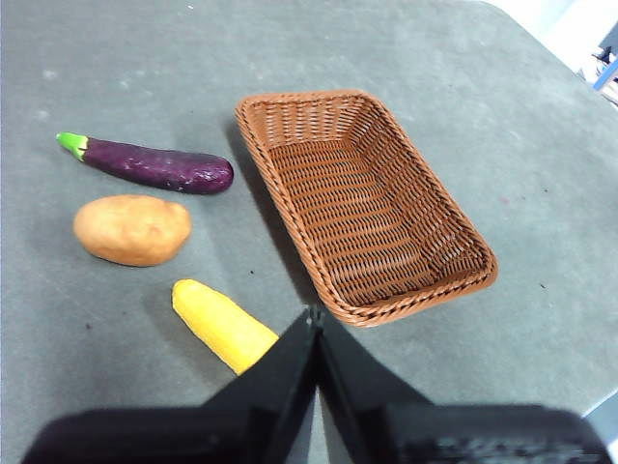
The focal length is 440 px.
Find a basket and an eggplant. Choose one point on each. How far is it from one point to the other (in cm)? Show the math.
Basket: at (358, 212), depth ≈ 51.0 cm
Eggplant: at (154, 167), depth ≈ 43.6 cm
Difference in the image plane ≈ 21.3 cm
Depth difference = 51.0 − 43.6 = 7.4 cm
Straight-line distance = √(difference in the image plane² + depth difference²) = √(21.3² + 7.4²) = 22.5 cm
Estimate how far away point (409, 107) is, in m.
0.683
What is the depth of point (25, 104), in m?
0.479
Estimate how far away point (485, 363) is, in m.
0.439
